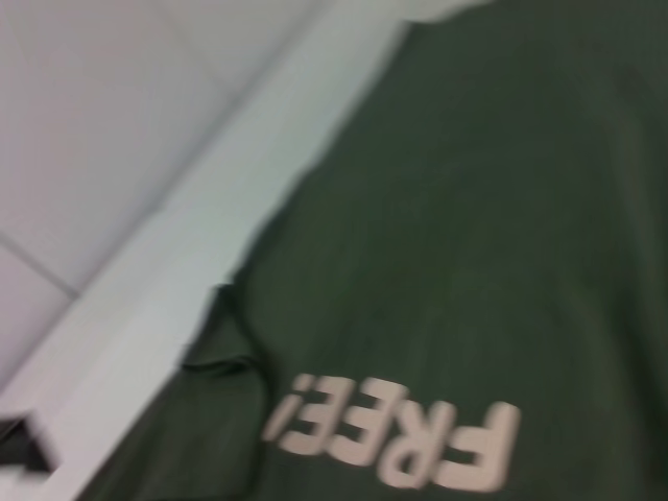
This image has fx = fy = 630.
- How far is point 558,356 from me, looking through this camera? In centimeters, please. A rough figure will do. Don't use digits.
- Thirty-two centimetres
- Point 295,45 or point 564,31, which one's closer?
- Point 564,31
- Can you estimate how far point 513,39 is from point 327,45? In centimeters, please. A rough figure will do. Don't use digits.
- Forty-two centimetres
